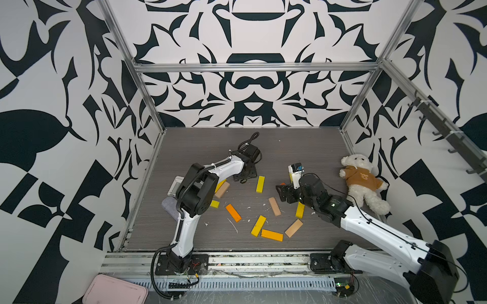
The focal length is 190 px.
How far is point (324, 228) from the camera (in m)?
0.86
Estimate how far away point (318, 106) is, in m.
1.17
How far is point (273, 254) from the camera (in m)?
0.79
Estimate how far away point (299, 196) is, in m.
0.69
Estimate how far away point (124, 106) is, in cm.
91.2
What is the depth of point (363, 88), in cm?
104.1
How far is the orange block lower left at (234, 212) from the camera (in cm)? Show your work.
Edge pixels: (227, 204), (240, 221)
Real size ≈ 9.5 cm
Apparent size = sqrt((240 - 227)^2 + (221 - 204)^2) = 21 px
Distance = focal length * real size / apparent size = 190 * 9.5 / 21 = 86.0 cm
